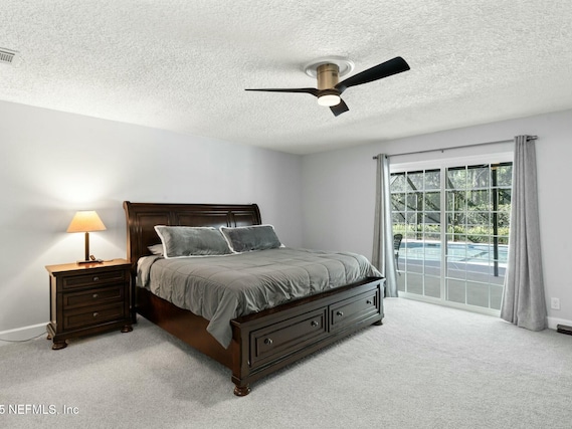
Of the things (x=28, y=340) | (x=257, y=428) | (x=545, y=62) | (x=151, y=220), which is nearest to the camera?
(x=257, y=428)

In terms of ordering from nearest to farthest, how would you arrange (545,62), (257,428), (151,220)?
1. (257,428)
2. (545,62)
3. (151,220)

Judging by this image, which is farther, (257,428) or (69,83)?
(69,83)

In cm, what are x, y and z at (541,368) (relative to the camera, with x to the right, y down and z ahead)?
(213, 128, 268)

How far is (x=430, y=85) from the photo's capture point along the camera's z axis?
9.51 feet

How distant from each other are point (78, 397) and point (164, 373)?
59 cm

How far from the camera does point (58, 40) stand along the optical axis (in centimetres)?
214

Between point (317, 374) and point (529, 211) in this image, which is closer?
point (317, 374)

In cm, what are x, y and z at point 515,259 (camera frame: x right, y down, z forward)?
(266, 52, 373)

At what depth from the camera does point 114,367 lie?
2.76 metres

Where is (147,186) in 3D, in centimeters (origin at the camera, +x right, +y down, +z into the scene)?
(-182, -37, 429)

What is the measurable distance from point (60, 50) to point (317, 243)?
183 inches

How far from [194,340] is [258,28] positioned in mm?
2500

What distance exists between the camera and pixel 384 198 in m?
4.91

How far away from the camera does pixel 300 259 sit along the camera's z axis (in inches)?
140

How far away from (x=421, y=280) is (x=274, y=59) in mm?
3847

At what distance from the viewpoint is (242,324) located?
2.36m

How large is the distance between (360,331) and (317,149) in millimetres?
3232

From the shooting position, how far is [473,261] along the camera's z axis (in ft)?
14.0

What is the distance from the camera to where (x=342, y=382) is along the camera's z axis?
8.17 feet

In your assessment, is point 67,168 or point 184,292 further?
point 67,168

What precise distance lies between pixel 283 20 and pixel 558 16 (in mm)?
1579

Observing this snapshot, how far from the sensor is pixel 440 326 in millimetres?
3684
